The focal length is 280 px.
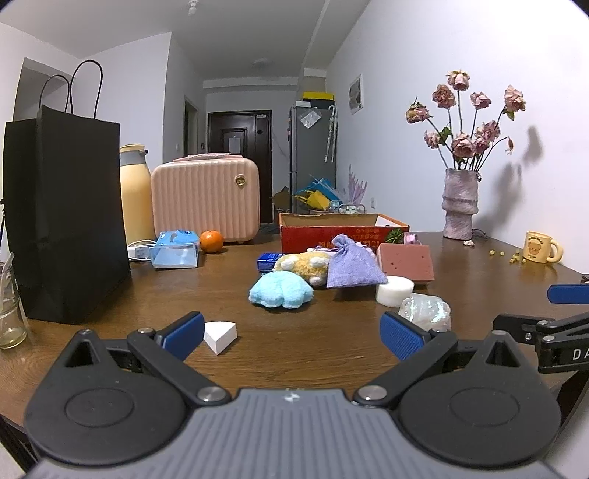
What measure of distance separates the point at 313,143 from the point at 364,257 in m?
3.02

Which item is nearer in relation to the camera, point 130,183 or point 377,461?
point 377,461

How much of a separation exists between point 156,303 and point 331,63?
3833mm

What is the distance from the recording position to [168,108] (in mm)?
2570

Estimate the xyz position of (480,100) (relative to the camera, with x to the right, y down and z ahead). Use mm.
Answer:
(531, -413, 564)

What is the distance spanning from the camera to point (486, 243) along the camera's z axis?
0.78 metres

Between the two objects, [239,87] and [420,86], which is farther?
[239,87]

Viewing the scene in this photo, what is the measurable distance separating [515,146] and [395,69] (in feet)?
3.84

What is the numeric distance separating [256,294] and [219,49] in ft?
12.55

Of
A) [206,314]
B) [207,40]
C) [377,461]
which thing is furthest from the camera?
[207,40]

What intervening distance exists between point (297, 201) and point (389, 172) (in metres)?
1.52

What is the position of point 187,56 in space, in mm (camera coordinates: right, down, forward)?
(-1466, -2634, 2970)

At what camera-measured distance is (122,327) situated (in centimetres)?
32.1

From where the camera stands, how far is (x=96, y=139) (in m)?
0.38

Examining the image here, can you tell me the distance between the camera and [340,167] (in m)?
3.07

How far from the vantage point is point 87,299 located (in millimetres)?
356

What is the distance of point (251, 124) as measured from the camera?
463.6 centimetres

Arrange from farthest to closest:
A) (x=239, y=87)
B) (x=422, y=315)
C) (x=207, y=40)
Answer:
(x=239, y=87), (x=207, y=40), (x=422, y=315)

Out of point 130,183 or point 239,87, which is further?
point 239,87

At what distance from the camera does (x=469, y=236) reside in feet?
2.68

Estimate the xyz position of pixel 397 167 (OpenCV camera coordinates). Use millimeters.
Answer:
(704, -527, 1711)

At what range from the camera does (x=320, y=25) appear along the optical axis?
2.21m

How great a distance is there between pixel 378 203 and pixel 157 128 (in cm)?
232.8
